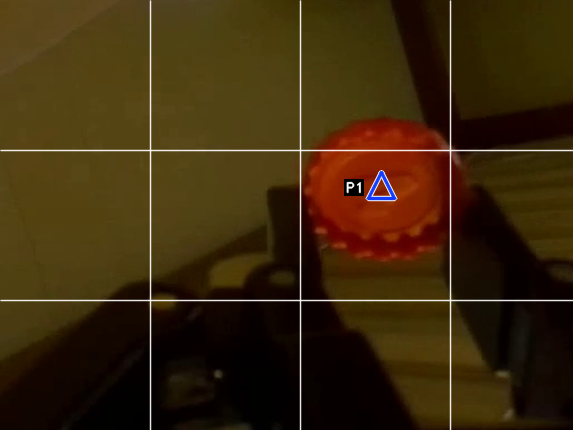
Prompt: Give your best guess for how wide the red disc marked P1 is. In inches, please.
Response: roughly 1.2 inches

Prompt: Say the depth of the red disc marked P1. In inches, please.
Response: roughly 5.8 inches

